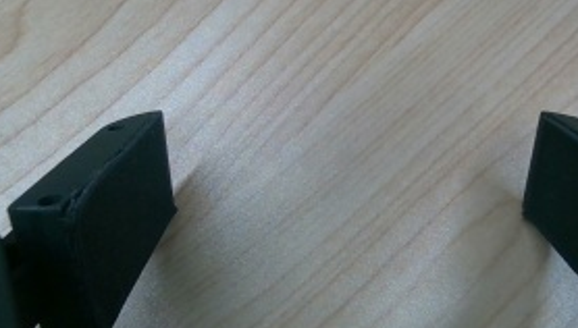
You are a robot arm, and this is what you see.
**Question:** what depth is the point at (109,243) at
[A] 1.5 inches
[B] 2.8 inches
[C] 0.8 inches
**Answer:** B

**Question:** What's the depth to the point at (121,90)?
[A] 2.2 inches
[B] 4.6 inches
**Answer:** B

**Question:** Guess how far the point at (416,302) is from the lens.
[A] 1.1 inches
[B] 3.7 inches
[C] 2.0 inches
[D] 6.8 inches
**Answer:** B

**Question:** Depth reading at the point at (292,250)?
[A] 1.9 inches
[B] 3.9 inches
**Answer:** B

